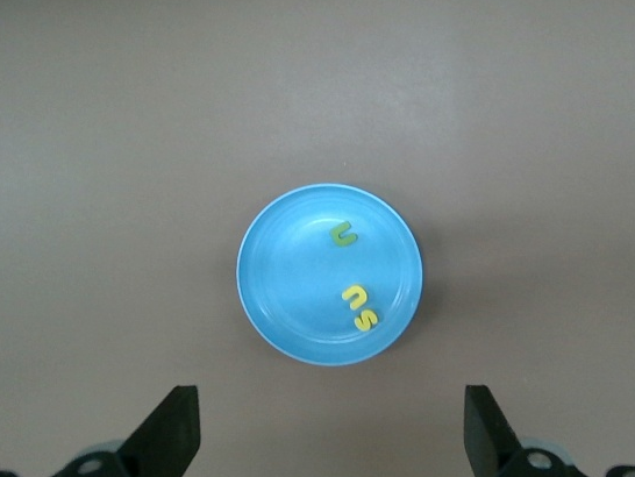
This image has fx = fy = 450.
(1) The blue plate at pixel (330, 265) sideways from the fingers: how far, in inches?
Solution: left: 1.0 inches
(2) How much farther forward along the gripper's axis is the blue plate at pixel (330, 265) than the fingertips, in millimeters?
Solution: 331 millimeters
